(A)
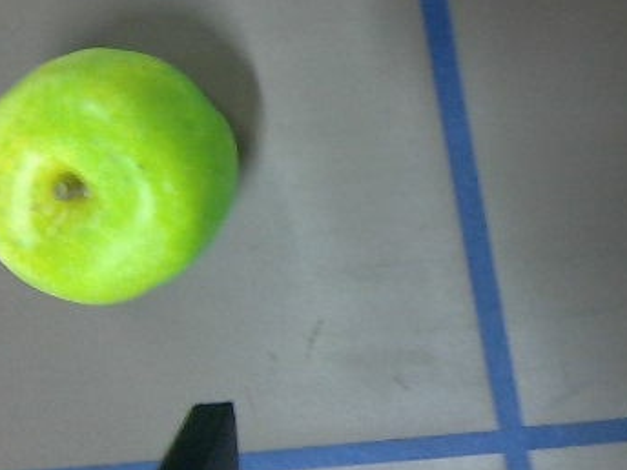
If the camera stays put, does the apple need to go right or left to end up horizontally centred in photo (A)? right
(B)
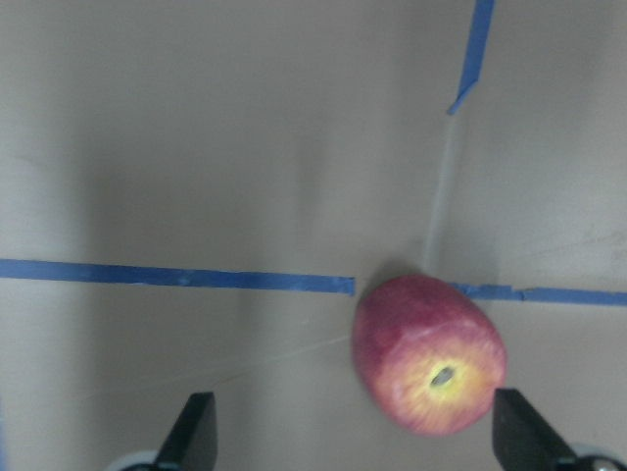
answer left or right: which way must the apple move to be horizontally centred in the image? left
